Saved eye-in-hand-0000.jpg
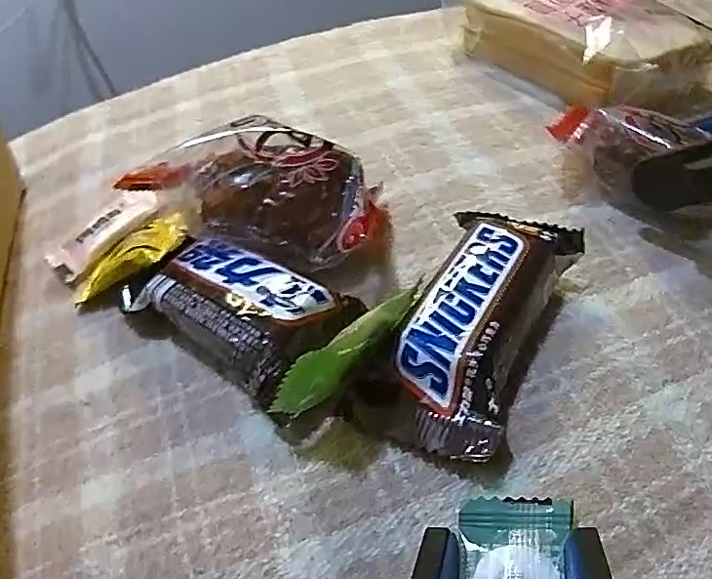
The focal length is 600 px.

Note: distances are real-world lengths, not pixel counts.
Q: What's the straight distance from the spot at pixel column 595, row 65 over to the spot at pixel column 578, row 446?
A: About 16.6cm.
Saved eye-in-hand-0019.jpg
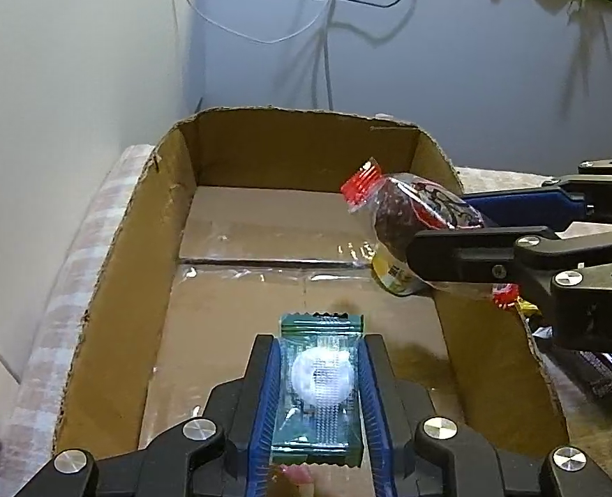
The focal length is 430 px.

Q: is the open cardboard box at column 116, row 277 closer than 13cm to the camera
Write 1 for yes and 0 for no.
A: 0
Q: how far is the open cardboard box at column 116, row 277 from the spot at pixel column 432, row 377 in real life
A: About 16.0cm.
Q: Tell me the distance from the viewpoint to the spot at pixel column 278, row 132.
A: About 28.7cm.
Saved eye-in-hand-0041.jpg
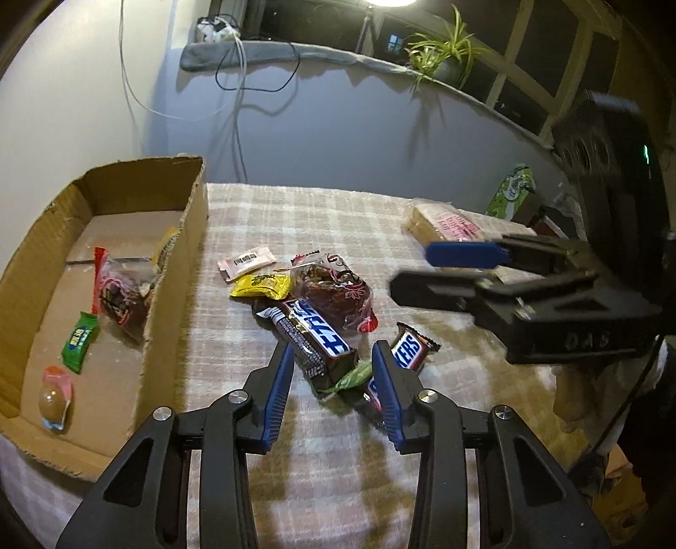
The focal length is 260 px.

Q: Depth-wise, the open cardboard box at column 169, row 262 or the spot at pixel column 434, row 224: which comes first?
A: The open cardboard box at column 169, row 262.
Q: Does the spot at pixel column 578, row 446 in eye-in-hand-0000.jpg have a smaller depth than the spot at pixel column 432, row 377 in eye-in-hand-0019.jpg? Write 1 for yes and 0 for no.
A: 1
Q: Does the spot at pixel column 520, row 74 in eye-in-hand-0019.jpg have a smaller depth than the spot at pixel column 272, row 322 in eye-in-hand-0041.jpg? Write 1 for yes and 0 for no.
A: 0
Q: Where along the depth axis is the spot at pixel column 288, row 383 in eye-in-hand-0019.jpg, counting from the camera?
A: About 11.5cm.
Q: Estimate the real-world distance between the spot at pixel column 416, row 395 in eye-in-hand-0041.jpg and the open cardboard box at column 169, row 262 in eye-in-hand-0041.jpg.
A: About 13.5cm.
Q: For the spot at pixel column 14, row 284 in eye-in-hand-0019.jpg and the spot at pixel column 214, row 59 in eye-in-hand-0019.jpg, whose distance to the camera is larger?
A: The spot at pixel column 214, row 59 in eye-in-hand-0019.jpg.
